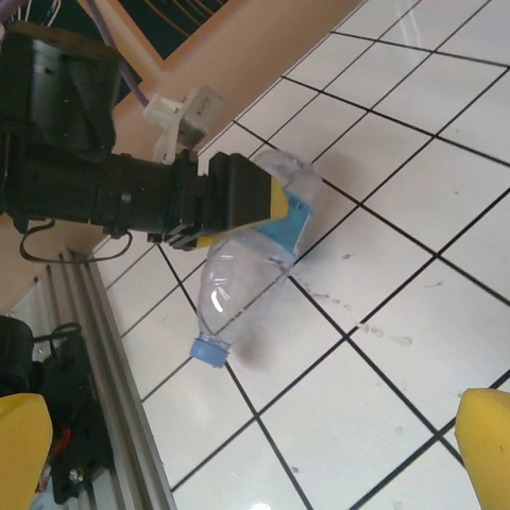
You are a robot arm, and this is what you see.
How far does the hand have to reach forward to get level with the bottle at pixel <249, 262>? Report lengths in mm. Approximately 271 mm.
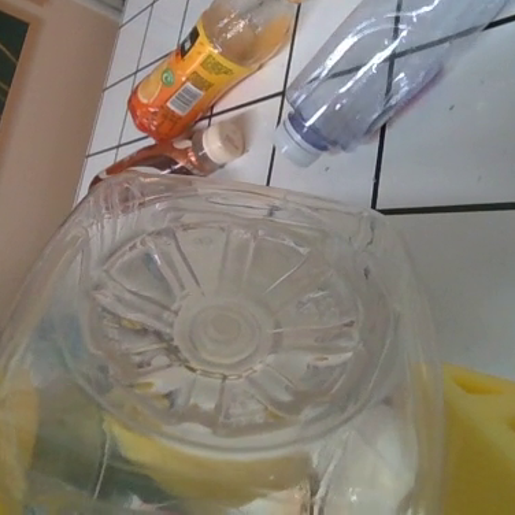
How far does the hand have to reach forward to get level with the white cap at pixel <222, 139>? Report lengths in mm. Approximately 330 mm.
